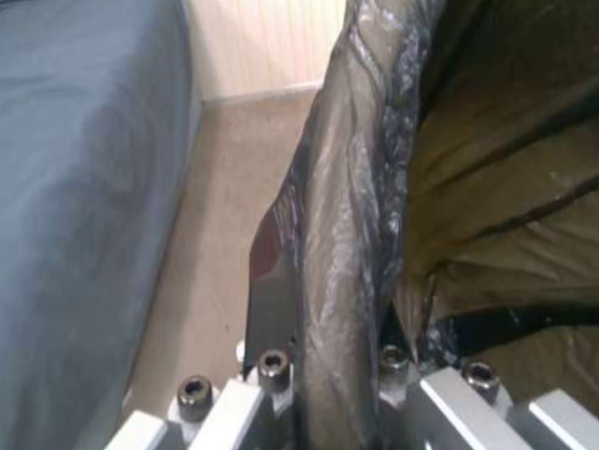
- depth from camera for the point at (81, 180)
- Around 46.8 centimeters.
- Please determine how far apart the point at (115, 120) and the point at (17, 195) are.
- Around 16.0 centimeters.
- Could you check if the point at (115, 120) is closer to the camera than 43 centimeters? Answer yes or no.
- No.
